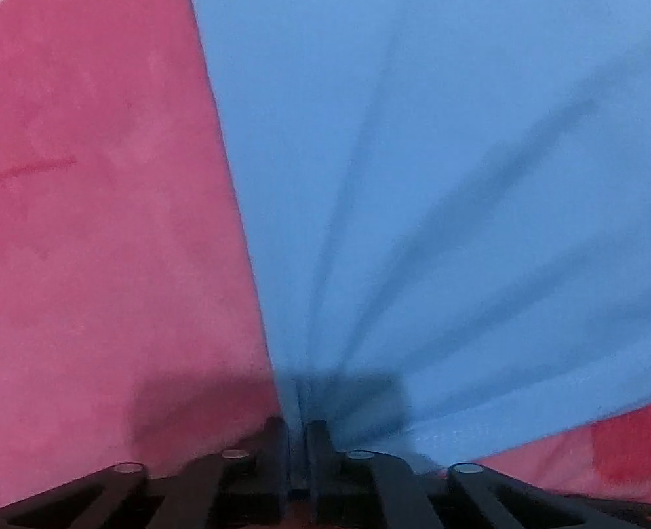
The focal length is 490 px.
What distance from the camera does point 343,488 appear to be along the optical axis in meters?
0.093

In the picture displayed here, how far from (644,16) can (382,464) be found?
0.784 ft

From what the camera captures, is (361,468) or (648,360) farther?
(648,360)

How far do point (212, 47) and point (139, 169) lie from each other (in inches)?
2.05

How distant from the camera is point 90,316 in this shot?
5.76 inches

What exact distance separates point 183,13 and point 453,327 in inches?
5.92

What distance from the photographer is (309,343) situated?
0.151 m

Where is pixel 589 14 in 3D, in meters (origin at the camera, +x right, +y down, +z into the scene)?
(0.120, -0.116, 0.179)

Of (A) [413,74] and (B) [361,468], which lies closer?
(B) [361,468]

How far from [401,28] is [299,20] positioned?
0.123 ft

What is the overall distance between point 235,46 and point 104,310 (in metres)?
0.102

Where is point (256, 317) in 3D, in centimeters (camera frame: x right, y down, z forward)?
(-2.1, 1.6, 15.1)

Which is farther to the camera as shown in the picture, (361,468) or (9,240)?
(9,240)

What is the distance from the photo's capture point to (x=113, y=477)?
0.269 feet

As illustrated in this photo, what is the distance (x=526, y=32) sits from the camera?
6.86 inches

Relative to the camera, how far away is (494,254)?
0.159m

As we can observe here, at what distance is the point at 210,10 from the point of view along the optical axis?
0.166 m

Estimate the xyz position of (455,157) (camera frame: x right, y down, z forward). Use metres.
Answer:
(0.044, -0.037, 0.163)

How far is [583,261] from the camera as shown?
16.1 centimetres

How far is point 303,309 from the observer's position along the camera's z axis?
15.2 cm

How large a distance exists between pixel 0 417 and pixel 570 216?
0.214m
